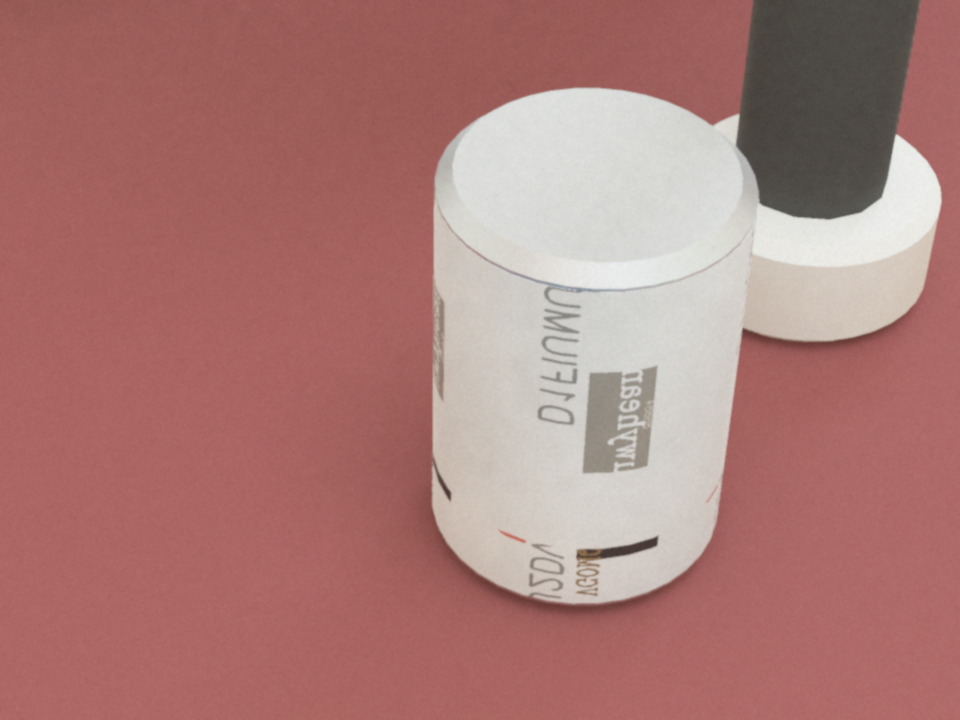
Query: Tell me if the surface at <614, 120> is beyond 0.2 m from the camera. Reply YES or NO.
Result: YES.
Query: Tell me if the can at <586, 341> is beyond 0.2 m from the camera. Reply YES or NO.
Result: YES.
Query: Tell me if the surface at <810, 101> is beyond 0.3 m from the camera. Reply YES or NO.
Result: YES.
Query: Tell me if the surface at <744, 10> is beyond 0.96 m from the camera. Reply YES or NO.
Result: NO.
